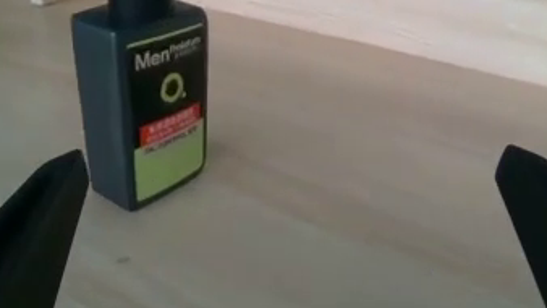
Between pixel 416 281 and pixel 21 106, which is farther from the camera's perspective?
pixel 21 106

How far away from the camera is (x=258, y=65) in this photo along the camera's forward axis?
0.484 meters

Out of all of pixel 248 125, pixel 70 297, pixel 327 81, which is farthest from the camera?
pixel 327 81

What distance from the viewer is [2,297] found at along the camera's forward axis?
0.078 meters

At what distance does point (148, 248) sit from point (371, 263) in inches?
4.53

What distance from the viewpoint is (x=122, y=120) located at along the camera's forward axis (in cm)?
26.0

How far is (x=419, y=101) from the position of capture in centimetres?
44.3

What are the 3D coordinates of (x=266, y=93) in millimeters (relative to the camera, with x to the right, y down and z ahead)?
(-6, -48, 436)

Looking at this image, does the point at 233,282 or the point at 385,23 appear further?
the point at 385,23

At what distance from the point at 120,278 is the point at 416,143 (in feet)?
0.757

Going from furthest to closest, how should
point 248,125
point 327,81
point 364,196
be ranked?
point 327,81, point 248,125, point 364,196

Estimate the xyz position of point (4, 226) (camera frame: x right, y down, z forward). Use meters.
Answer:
(-0.047, 0.013, 0.091)

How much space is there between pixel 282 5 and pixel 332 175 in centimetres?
29.1

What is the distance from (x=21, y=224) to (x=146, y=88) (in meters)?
0.172

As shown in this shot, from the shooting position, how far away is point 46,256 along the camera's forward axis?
95mm

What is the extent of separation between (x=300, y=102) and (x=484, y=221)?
17.2 cm

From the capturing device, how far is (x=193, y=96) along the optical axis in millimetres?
289

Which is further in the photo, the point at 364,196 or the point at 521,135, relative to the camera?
the point at 521,135

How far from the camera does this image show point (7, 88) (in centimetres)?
41.0

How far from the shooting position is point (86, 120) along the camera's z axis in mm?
274

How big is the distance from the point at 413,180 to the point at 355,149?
47mm

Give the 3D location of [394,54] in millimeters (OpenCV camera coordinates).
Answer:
(117, -95, 526)

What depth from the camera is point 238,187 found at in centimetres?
32.1
